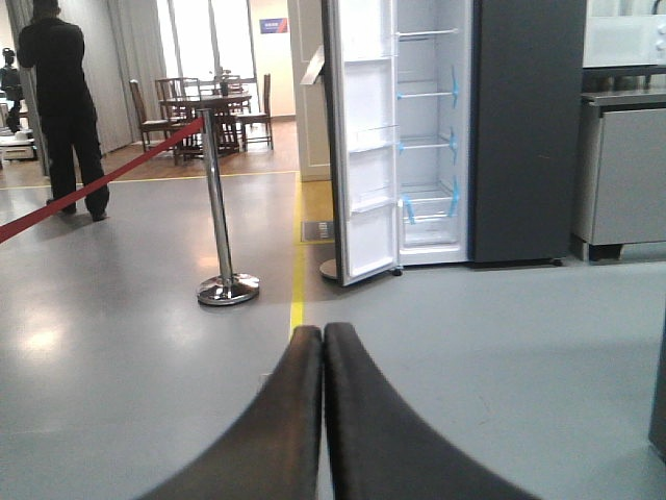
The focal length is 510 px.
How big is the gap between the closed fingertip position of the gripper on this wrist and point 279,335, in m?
1.923

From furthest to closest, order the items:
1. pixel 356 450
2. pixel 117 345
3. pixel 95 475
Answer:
pixel 117 345 → pixel 95 475 → pixel 356 450

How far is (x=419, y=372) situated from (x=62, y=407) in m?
1.153

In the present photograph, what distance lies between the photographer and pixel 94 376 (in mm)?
1821

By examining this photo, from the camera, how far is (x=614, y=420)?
141.3cm

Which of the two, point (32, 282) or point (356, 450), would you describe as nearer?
point (356, 450)

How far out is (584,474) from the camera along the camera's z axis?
1.239m

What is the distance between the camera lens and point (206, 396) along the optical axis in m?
1.647

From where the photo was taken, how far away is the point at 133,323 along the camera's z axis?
221.0 centimetres

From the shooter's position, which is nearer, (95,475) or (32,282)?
(95,475)

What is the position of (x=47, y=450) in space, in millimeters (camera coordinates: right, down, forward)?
(-771, 630, 1459)

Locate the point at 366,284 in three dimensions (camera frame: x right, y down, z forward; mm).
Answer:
(214, 274, 2421)

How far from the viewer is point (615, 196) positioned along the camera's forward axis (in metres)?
2.441

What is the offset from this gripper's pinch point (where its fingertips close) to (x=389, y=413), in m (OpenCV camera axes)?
(0.010, -0.002, -0.041)

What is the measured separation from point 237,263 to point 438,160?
49.05 inches

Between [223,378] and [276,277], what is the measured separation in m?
0.891

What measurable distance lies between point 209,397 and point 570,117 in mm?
1915

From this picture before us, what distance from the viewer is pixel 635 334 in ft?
6.032

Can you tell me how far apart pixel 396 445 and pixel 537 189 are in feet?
8.337

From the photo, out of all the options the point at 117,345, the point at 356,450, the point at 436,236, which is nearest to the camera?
the point at 356,450

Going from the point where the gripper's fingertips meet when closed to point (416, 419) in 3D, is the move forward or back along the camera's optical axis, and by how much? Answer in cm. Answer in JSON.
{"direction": "back", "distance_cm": 4.4}

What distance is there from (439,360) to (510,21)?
144.4 cm

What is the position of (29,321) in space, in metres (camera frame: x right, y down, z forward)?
(-1.302, 0.423, 2.317)

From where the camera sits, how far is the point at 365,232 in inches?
90.65

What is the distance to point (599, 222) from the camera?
247.5 centimetres

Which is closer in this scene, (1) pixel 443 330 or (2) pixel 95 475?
(2) pixel 95 475

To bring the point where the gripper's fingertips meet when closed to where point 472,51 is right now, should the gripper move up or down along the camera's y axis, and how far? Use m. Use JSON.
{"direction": "up", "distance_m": 0.793}
